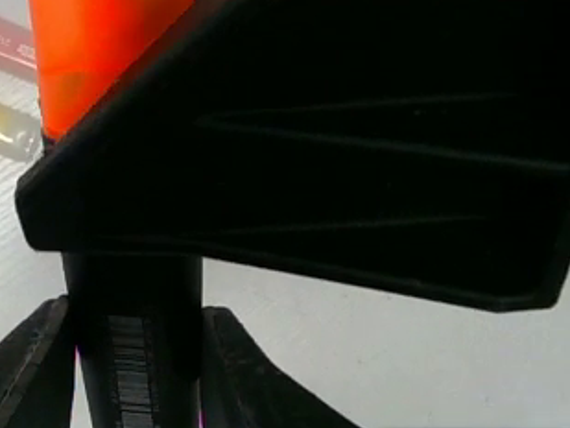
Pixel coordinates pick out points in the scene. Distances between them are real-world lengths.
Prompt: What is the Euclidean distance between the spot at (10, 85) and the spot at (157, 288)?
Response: 26.9 cm.

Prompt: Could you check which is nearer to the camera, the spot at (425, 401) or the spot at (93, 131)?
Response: The spot at (93, 131).

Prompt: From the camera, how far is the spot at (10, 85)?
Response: 35.3 cm.

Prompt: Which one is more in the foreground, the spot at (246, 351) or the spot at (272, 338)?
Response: The spot at (246, 351).

